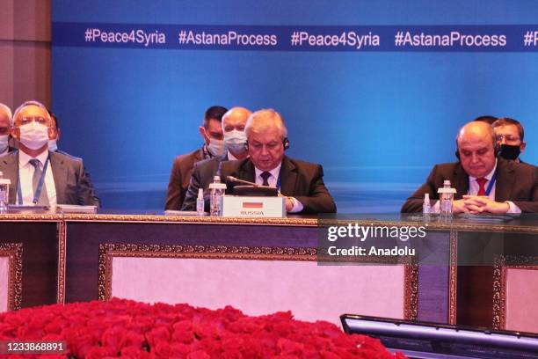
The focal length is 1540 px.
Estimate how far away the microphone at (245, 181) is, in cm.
754.8
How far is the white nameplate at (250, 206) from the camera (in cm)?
718.8
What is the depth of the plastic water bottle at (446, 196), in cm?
776.8
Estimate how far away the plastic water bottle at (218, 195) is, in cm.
772.6
